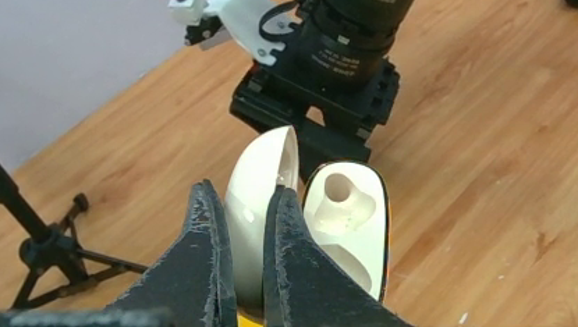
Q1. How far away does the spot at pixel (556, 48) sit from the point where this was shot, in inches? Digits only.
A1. 21.1

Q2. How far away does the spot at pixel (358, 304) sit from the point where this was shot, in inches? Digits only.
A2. 3.2

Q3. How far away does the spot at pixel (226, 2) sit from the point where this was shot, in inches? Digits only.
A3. 16.1

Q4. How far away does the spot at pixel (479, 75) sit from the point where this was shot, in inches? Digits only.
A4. 21.3

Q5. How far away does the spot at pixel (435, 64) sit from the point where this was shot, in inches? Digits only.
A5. 22.5

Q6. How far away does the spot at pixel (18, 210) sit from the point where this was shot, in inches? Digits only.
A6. 16.7

